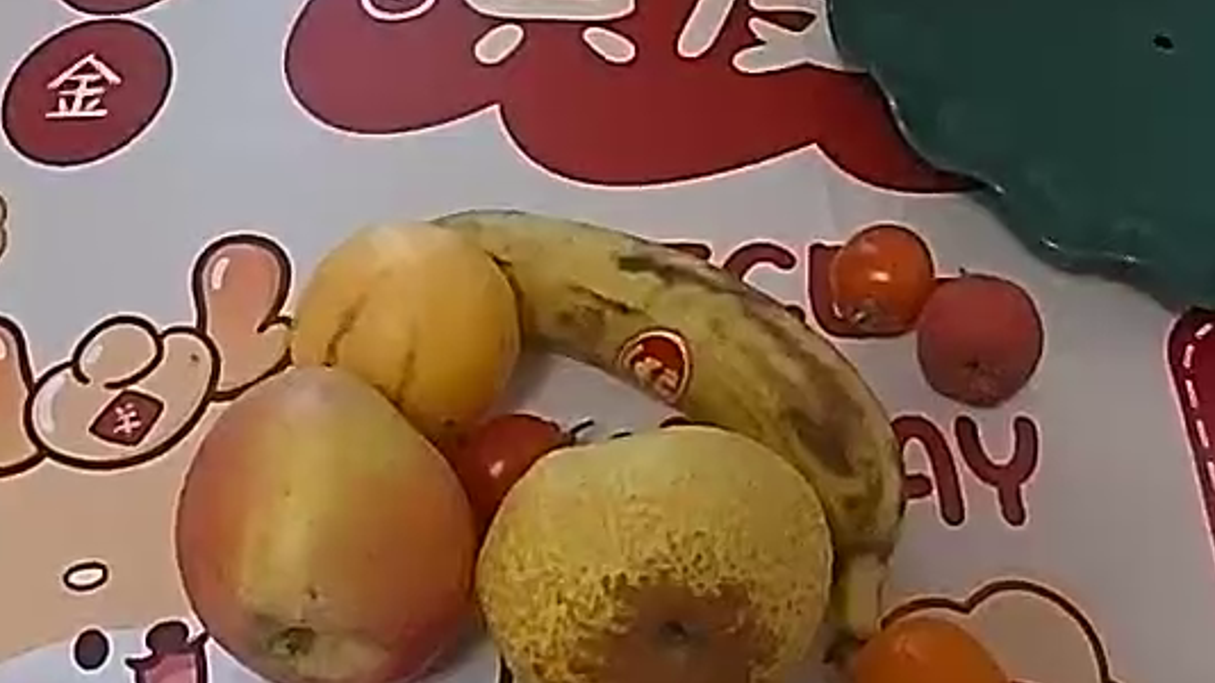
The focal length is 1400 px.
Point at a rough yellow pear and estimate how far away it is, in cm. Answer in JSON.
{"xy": [658, 577], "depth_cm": 26.3}
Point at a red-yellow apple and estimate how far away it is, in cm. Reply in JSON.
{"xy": [324, 531], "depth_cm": 26.8}
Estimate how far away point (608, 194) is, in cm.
39.8
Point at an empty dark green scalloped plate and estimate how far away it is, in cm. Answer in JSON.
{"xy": [1156, 51], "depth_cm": 42.7}
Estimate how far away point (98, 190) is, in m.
0.40
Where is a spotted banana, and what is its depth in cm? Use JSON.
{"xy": [711, 356], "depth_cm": 33.1}
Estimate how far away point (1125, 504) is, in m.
0.34
